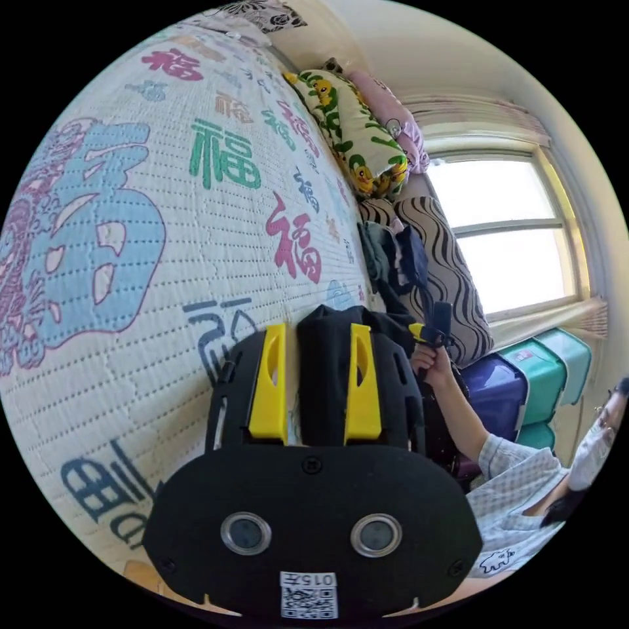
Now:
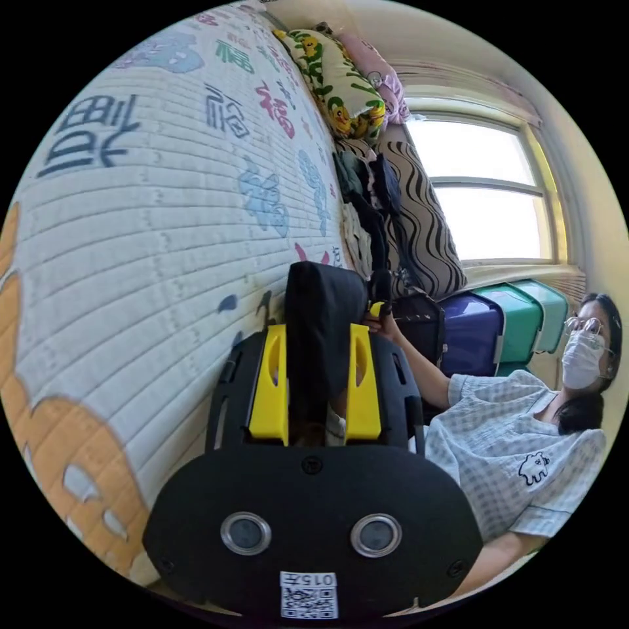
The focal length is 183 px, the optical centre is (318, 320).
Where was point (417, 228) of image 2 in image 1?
[444, 294]
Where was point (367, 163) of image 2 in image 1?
[394, 235]
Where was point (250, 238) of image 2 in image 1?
hidden
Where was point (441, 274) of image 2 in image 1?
[469, 341]
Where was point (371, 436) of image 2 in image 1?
on the gripper
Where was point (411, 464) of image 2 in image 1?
on the gripper
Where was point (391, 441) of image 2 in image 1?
on the gripper
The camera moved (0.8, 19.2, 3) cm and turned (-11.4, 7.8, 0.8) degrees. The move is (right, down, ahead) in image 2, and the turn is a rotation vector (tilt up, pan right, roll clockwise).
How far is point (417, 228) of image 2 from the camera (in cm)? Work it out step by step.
Same point in image 1: (444, 294)
Lens distortion: too large to triangulate
Estimated depth: about 86.5 cm
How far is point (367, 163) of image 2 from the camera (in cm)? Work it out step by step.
Same point in image 1: (394, 235)
Lens distortion: too large to triangulate
Estimated depth: about 60.9 cm
